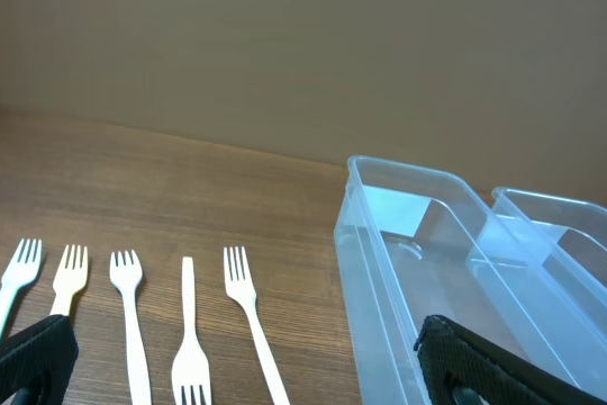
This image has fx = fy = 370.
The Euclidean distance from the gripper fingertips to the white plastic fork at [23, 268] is 29.9 centimeters.
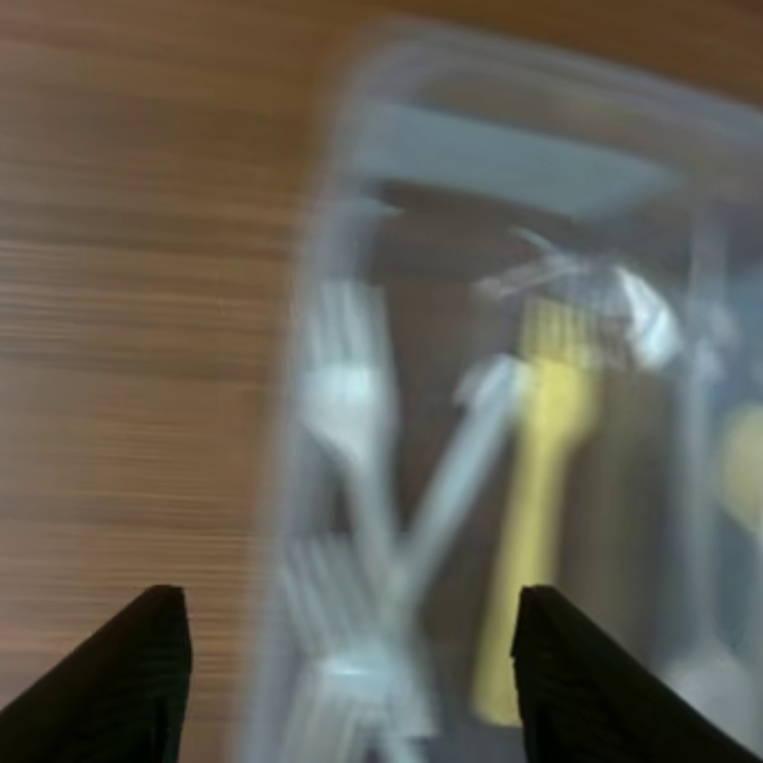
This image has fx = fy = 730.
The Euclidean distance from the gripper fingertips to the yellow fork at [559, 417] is 20.5 centimeters.
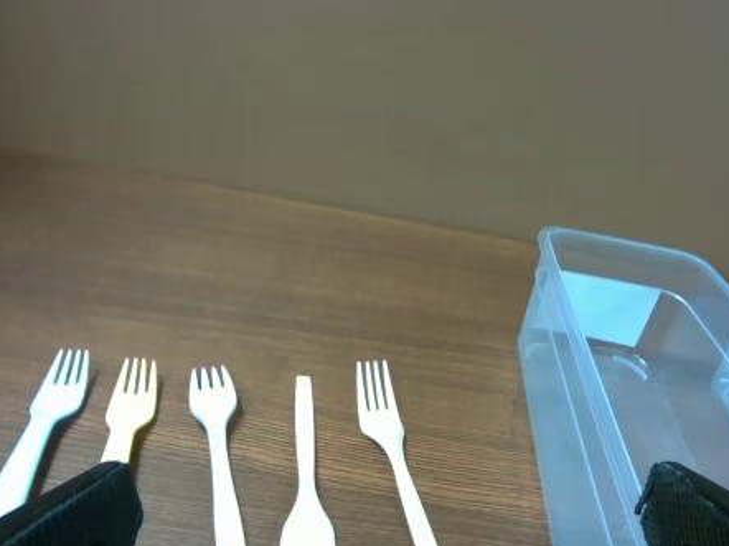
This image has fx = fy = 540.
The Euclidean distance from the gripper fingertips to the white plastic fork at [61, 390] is 30.0 centimeters.
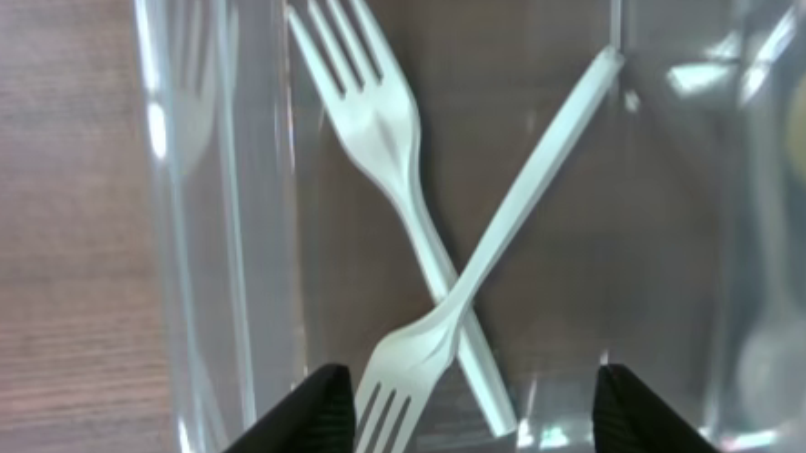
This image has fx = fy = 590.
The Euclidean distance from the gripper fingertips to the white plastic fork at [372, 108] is 12.3 centimeters.
